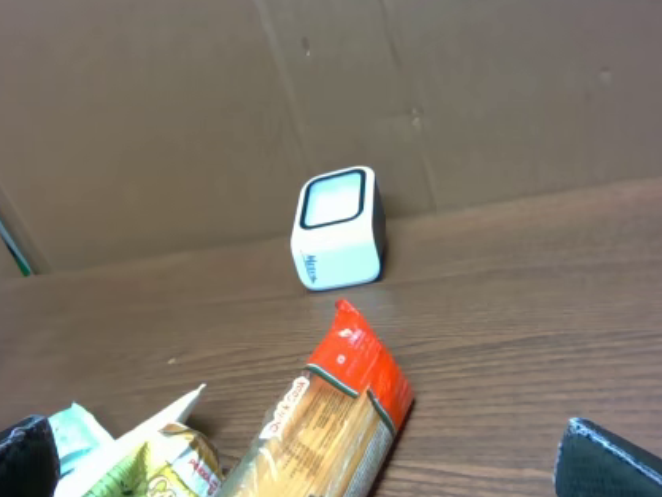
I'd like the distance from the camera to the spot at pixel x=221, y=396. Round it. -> Somewhere near 44 cm.
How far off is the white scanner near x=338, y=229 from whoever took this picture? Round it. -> 53 cm from the camera.
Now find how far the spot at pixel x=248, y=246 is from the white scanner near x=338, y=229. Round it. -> I'd say 25 cm.
